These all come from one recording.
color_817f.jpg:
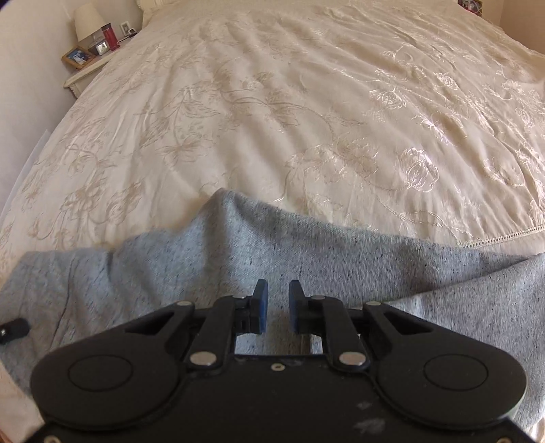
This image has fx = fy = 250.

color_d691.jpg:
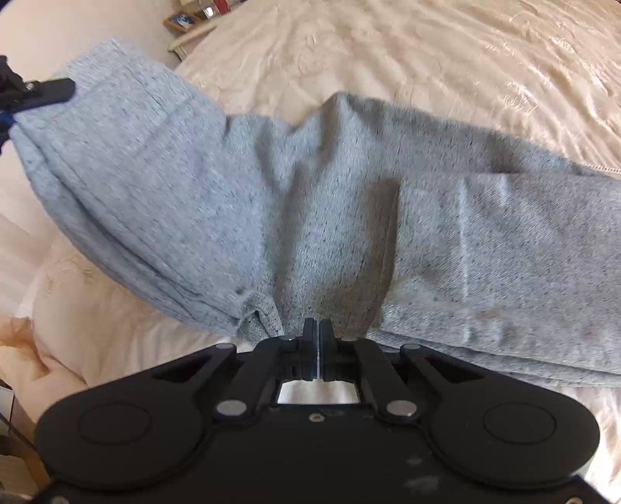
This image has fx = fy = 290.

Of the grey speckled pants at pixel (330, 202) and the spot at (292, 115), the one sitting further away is the spot at (292, 115).
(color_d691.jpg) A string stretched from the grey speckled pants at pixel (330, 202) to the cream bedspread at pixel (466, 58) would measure 11 inches.
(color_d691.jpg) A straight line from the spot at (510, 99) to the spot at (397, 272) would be 10 inches long.
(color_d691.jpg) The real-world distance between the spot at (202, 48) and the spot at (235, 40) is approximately 6 inches.
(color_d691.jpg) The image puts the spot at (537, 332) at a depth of 6 inches.
